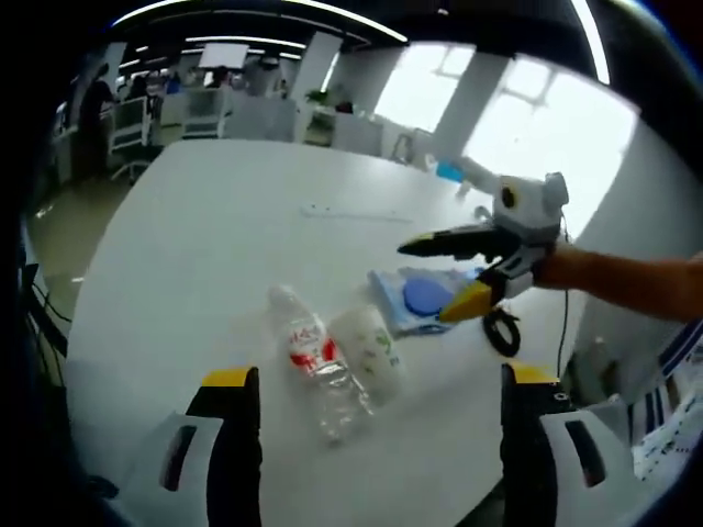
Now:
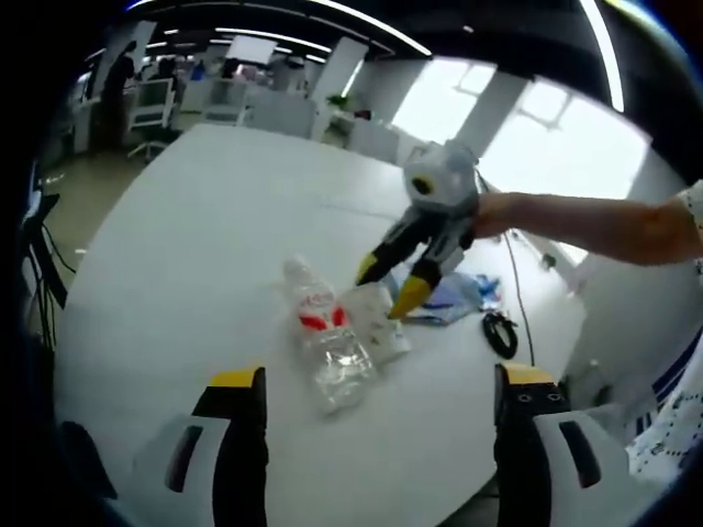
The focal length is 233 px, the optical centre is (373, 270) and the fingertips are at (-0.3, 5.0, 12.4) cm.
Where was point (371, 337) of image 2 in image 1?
[365, 367]
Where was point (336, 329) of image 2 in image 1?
[328, 363]
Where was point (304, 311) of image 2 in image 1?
[293, 348]
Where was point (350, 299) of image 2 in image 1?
[340, 328]
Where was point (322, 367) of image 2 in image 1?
[318, 401]
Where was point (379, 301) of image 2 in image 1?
[370, 326]
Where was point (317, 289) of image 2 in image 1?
[304, 323]
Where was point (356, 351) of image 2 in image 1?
[350, 383]
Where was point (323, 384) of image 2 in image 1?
[321, 415]
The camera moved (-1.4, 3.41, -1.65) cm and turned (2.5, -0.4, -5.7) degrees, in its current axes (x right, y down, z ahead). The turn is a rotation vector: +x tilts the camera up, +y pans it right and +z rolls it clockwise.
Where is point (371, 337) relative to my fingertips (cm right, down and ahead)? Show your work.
In image 1: (365, 367)
Lens distortion: too large to triangulate
Estimated depth ≈ 22.8 cm
Right of the camera ≈ -0.2 cm
Down from the camera ≈ 6.8 cm
Offset = (right, down, depth) - fingertips = (-0.2, 6.8, 22.8) - (-0.3, 5.0, 12.4) = (0.1, 1.8, 10.4) cm
If I closed now, would that point be between the fingertips? no
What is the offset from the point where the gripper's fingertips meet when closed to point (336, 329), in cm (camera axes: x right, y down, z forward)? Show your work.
In image 1: (328, 363)
Lens distortion: too large to triangulate
Estimated depth ≈ 20.9 cm
Right of the camera ≈ -3.4 cm
Down from the camera ≈ 5.5 cm
Offset = (right, down, depth) - fingertips = (-3.4, 5.5, 20.9) - (-0.3, 5.0, 12.4) = (-3.1, 0.5, 8.5) cm
If I closed now, would that point be between the fingertips? no
